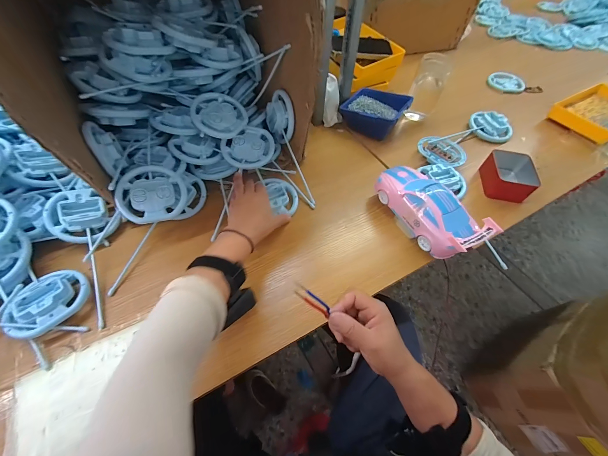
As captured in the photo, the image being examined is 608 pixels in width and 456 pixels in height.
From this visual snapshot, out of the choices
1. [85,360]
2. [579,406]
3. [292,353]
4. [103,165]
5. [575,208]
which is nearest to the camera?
[85,360]

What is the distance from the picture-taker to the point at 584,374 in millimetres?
583

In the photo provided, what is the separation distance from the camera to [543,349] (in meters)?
0.700

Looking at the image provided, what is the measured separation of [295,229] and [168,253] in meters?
0.229

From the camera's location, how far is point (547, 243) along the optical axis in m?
1.218

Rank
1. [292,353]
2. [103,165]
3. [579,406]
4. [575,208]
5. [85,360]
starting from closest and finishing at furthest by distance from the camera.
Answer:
[85,360], [103,165], [579,406], [292,353], [575,208]

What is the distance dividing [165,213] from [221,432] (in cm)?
52.0

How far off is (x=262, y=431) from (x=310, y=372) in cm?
26.0

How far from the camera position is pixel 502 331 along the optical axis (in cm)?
100.3

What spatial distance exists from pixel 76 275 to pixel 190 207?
207mm

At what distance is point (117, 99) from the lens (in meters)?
0.458

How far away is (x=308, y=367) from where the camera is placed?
3.372 feet

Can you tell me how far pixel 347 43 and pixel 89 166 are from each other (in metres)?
0.529

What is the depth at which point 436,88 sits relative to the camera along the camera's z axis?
63.2 centimetres

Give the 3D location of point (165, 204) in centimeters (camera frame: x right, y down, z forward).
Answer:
(-23.6, -4.0, 43.7)

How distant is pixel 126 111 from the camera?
0.463 metres

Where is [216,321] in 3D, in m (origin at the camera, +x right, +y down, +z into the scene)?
(-0.102, 0.108, 0.298)

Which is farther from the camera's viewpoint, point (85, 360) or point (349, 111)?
point (349, 111)

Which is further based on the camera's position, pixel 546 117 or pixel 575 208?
pixel 575 208

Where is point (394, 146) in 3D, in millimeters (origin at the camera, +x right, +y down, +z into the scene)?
(213, -191, 603)

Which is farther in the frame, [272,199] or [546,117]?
[546,117]

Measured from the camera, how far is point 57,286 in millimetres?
389

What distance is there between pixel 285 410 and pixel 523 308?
1.060m
